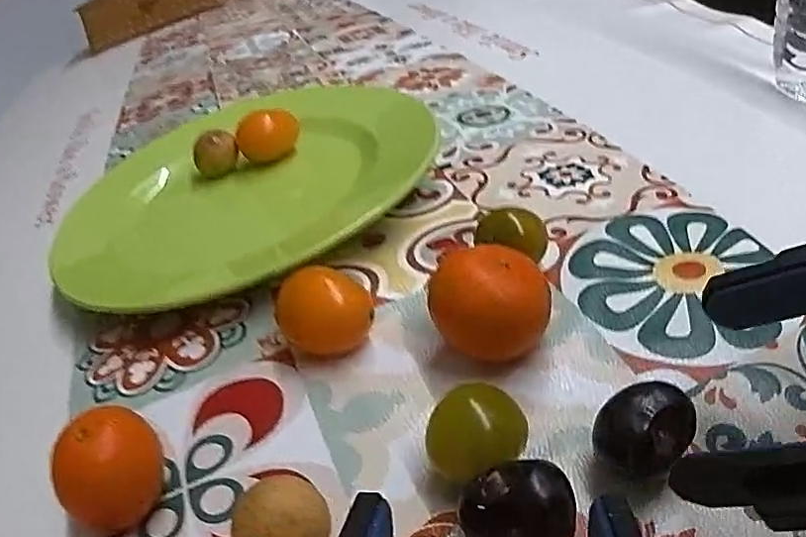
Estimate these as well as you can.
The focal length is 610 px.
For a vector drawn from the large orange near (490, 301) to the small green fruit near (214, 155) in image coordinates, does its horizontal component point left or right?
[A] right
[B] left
B

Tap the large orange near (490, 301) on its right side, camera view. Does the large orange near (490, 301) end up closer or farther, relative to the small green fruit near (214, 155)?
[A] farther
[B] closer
B

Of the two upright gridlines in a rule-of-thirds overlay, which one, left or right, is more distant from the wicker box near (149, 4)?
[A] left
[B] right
B

